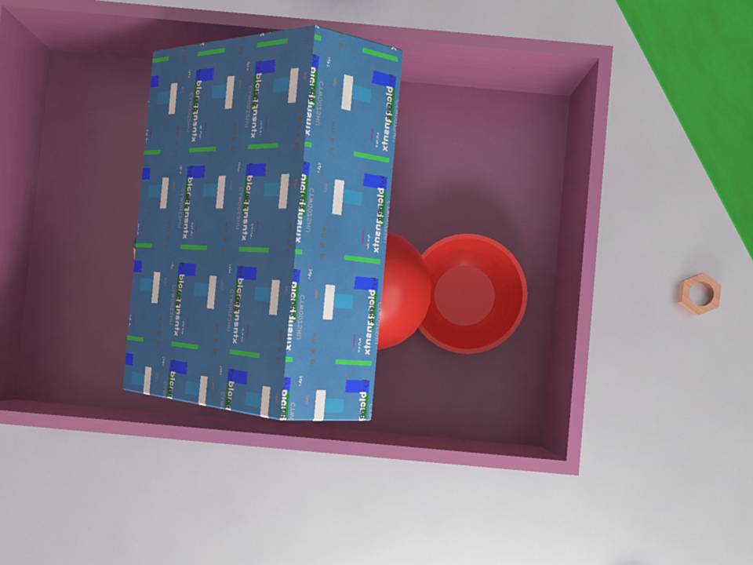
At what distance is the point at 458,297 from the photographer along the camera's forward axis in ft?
2.898

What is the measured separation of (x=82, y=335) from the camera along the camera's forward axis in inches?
34.87

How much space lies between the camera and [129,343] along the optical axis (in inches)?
30.31

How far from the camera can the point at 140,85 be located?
89.5 centimetres

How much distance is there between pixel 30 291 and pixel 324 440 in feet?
0.843

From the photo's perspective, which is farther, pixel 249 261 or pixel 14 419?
pixel 14 419

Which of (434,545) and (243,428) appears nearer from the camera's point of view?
(243,428)

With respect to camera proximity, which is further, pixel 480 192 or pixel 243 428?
pixel 480 192

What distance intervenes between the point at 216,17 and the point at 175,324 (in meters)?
0.191

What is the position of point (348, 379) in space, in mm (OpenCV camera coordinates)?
(-15, 52, 692)

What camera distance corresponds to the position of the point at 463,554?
0.881m

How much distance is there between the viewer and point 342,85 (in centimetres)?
68.0

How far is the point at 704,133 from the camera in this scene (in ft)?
5.271

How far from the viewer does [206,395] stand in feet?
2.327

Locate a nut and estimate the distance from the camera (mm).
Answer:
(712, 292), 880 mm

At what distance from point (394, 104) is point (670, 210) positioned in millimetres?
274

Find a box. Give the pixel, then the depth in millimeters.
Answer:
[265,224], 683 millimeters

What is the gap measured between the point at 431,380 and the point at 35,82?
0.336 m

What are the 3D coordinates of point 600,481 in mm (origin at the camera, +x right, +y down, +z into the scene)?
(154, 137, 883)
